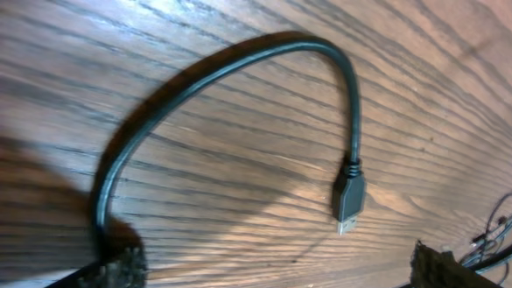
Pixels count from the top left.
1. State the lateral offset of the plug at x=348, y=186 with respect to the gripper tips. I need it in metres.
right: 0.034
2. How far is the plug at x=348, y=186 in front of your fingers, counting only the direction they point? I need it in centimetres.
5.0
